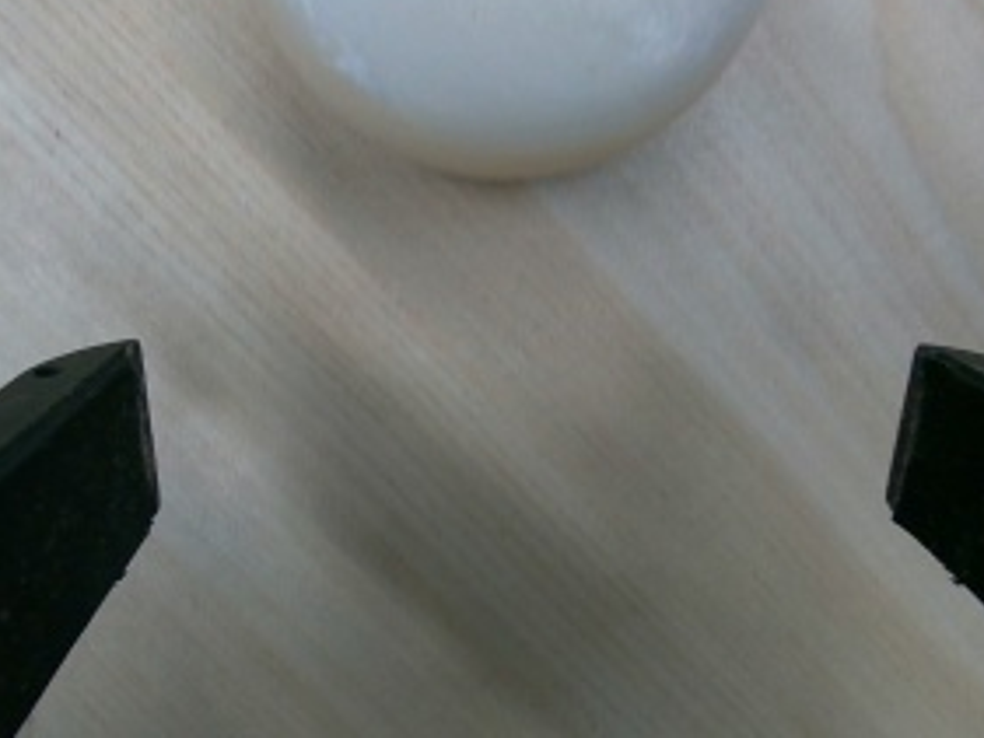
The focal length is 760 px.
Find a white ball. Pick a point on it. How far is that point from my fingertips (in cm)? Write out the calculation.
Where the fingertips would meet: pixel (514, 362), depth: about 11.2 cm
White ball: pixel (520, 5), depth: about 8.2 cm
Ahead = object depth - fingertip depth = 8.2 - 11.2 = -3.0 cm
Right of the fingertips: about -0.2 cm
Down from the fingertips: about -4.0 cm
Total distance = sqrt(ahead^2 + right^2 + down^2) = sqrt((-3.0)^2 + (-0.2)^2 + (-4.0)^2) = 5.0 cm
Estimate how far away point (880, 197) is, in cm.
12.5
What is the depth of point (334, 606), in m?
0.127
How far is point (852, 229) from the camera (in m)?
0.125
